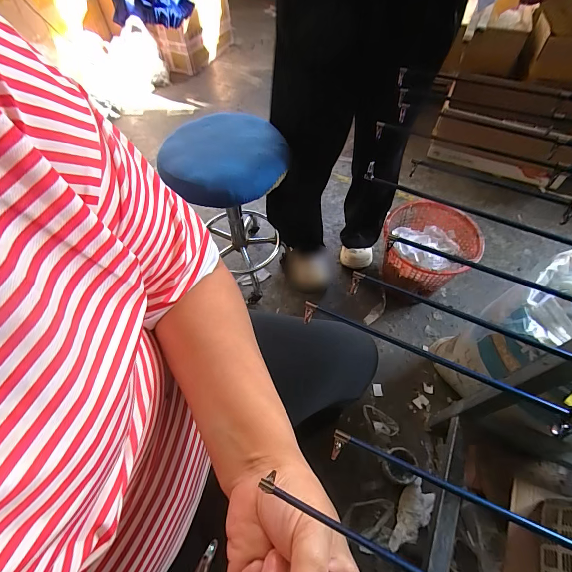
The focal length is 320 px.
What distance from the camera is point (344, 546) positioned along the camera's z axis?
190 millimetres

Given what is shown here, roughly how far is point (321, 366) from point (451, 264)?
2.114 ft

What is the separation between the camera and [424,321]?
1087mm

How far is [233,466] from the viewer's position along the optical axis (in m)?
0.229

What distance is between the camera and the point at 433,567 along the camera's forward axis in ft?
1.989

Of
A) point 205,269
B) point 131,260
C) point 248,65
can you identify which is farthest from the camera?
point 248,65

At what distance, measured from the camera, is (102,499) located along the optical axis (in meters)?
0.205

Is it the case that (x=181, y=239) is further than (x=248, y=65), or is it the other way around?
(x=248, y=65)

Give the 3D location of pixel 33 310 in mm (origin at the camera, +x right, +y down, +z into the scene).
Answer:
(-119, 11, 152)

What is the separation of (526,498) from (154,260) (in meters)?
0.924

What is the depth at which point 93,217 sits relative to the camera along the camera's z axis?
0.177 m

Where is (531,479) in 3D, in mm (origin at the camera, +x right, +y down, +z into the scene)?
(588, 464, 776)

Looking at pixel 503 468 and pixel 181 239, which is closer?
pixel 181 239

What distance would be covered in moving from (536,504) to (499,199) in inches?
42.63

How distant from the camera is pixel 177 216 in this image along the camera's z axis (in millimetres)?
260

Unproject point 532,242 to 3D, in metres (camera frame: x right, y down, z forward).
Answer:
(0.950, -0.168, 1.247)

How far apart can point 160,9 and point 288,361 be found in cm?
196.1

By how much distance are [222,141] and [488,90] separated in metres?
1.169

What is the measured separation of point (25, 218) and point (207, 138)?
750 millimetres

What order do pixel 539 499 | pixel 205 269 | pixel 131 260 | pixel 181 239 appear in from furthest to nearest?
pixel 539 499 → pixel 205 269 → pixel 181 239 → pixel 131 260

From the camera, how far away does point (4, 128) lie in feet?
0.470

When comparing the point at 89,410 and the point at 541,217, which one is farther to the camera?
the point at 541,217

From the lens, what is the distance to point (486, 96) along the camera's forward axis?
1322 mm
